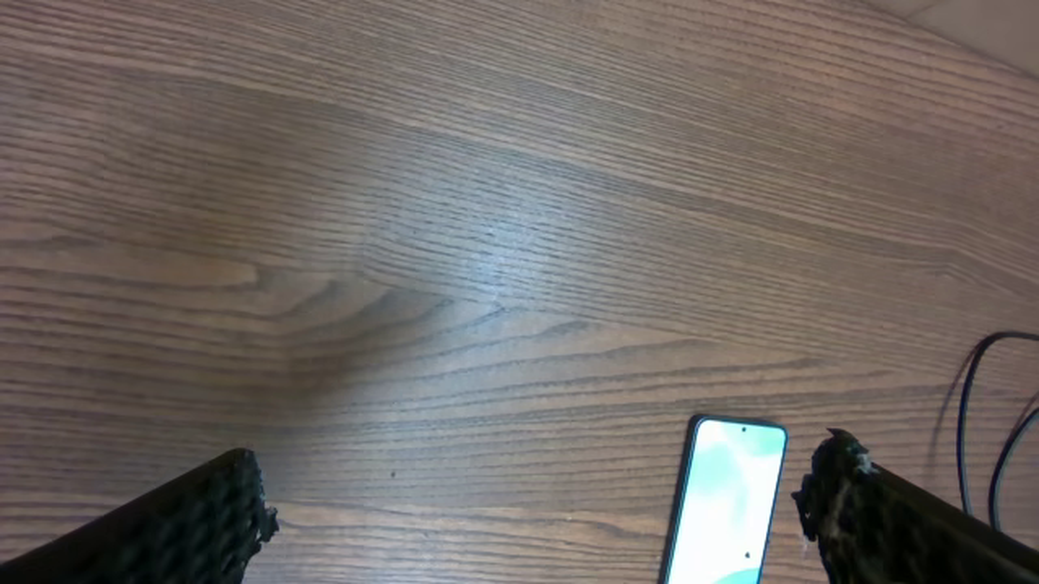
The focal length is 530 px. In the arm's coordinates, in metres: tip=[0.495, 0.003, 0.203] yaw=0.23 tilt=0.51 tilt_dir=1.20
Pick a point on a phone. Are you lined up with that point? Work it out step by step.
Phone: at (734, 453)
Where the gripper would land: (405, 338)
Offset right in the image ≈ 0.216 m
Offset up in the image ≈ -0.083 m
Image right, in the arm's axes = (cos(yaw), sin(yaw)) = (cos(0.23), sin(0.23)) = (0.974, 0.228)
Image up, in the arm's axes = (-sin(yaw), cos(yaw)) = (-0.228, 0.974)
Move = offset right · image right + offset up · image up = 0.216 · (0.974, 0.228) + (-0.083) · (-0.228, 0.974) = (0.229, -0.032) m
Goal = tip + move = (0.495, 0.003) + (0.229, -0.032) = (0.724, -0.029) m
Length of the move = √(0.229² + (-0.032)²) = 0.231 m
Lined up (within 0.02 m)? 0.231 ≥ 0.02, so no
